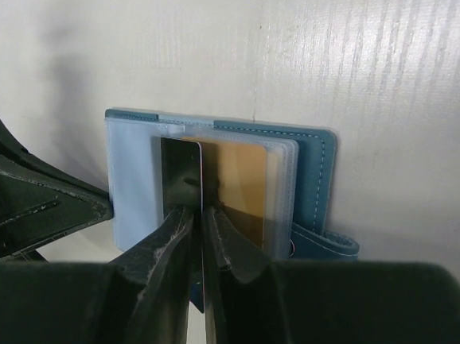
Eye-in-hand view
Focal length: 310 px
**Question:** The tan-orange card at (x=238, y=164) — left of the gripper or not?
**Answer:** no

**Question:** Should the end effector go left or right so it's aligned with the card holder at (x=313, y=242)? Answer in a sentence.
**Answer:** Aligning the TCP with the card holder at (x=313, y=242) requires a shift to the right.

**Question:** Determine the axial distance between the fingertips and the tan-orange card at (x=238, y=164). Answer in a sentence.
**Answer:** Depth-wise, along the approach, the tan-orange card at (x=238, y=164) lies in front of the fingers by 12 millimeters.

